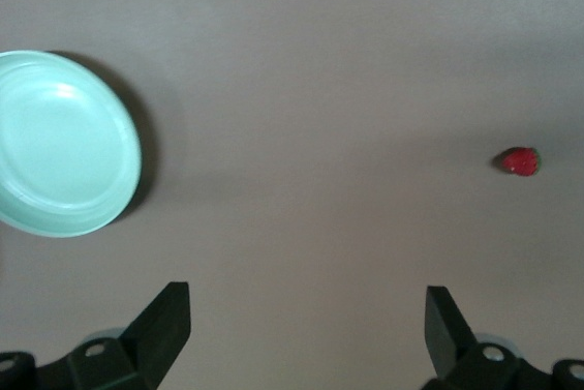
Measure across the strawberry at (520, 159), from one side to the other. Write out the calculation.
Real size ≈ 2.9 cm
Edges: (520, 147), (520, 175)
Size in pixels = 175 - 147 = 28 px
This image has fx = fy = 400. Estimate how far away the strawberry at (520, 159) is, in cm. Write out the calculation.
Distance from the camera = focal length × real size / size in pixels = 400 × 2.9 / 28 = 41.4 cm
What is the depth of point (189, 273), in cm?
47.6
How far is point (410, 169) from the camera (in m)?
0.44
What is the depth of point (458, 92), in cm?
41.3
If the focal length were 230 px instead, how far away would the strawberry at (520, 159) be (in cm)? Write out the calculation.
Distance from the camera = focal length × real size / size in pixels = 230 × 2.9 / 28 = 23.8 cm
